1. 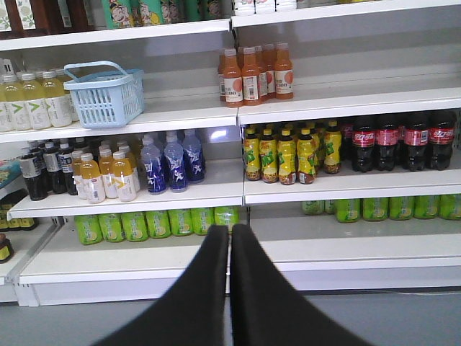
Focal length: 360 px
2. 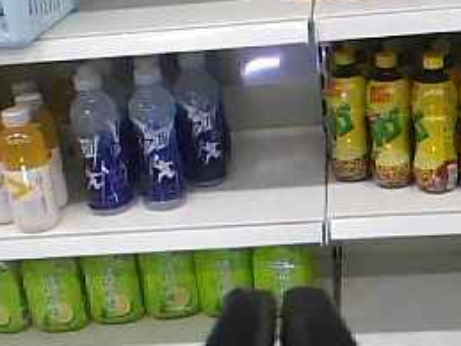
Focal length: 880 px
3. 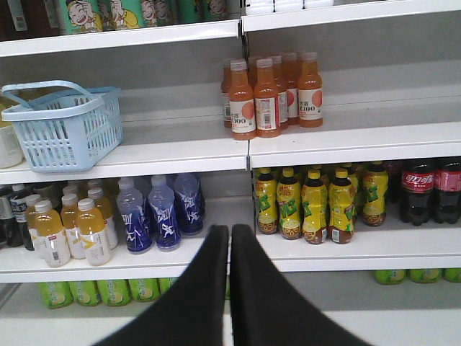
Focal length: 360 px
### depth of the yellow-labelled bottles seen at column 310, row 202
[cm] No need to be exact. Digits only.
94

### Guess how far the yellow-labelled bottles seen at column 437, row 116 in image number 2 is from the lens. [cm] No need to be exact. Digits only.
124

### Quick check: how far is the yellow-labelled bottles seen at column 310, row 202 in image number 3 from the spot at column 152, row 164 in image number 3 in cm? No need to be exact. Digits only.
42

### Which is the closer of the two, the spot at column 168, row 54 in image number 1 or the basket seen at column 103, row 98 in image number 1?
basket seen at column 103, row 98 in image number 1

